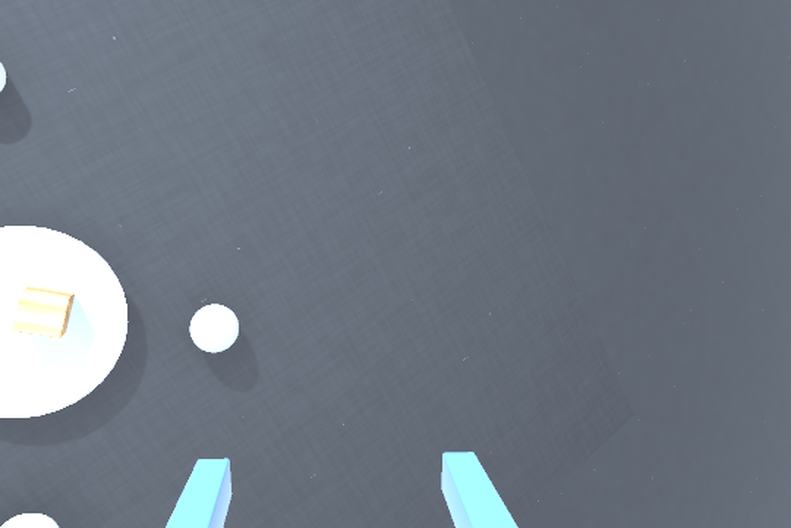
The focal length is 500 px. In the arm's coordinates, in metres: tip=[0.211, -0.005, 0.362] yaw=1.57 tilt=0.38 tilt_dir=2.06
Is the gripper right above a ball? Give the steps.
Ball: at (214, 327)
Spot straight below the gripper: (215, 329)
Error right in the picture ≈ -0.001 m
Error up in the picture ≈ 0.001 m
Picture right, in the arm's axes = (cos(yaw), sin(yaw)) = (cos(1.57), sin(1.57)) = (0.001, 1.000)
Picture up, in the arm's axes = (-sin(yaw), cos(yaw)) = (-1.000, 0.001)
Move = error right · picture right + error up · picture up = -0.001 · (0.001, 1.000) + 0.001 · (-1.000, 0.001) = (-0.001, -0.001) m
New position = tip + move = (0.211, -0.005) + (-0.001, -0.001) = (0.210, -0.006) m
Distance to move = √((-0.001)² + (-0.001)²) = 0.001 m
Lined up (within 0.02 m)? 0.001 < 0.02, so yes
